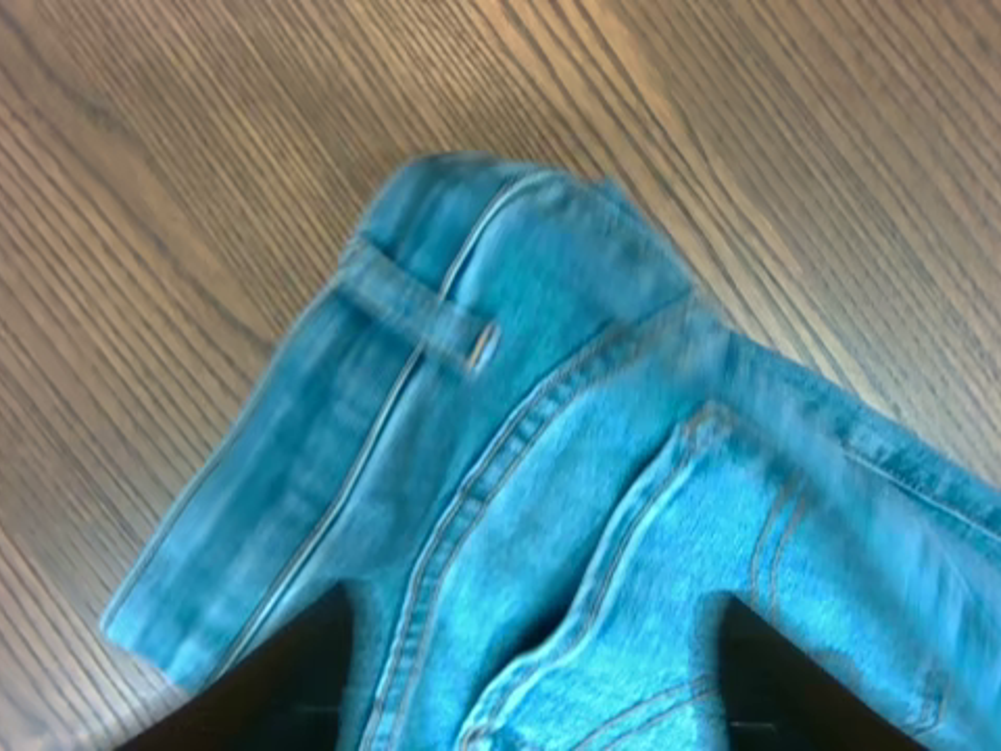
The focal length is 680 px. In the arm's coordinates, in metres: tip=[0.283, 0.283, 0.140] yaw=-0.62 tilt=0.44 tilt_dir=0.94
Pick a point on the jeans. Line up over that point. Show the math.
Jeans: at (526, 455)
Spot straight below the gripper: (534, 477)
Error right in the image ≈ -0.002 m
Error up in the image ≈ 0.007 m
Image right, in the arm's axes = (cos(yaw), sin(yaw)) = (cos(-0.62), sin(-0.62)) = (0.814, -0.581)
Image up, in the arm's axes = (-sin(yaw), cos(yaw)) = (0.581, 0.814)
Move = error right × image right + error up × image up = -0.002 × (0.814, -0.581) + 0.007 × (0.581, 0.814) = (0.002, 0.007) m
New position = tip + move = (0.283, 0.283) + (0.002, 0.007) = (0.285, 0.290) m
Distance to move = √(0.002² + 0.007²) = 0.007 m
Already lined up (within 0.02 m)? 0.007 < 0.02, so yes
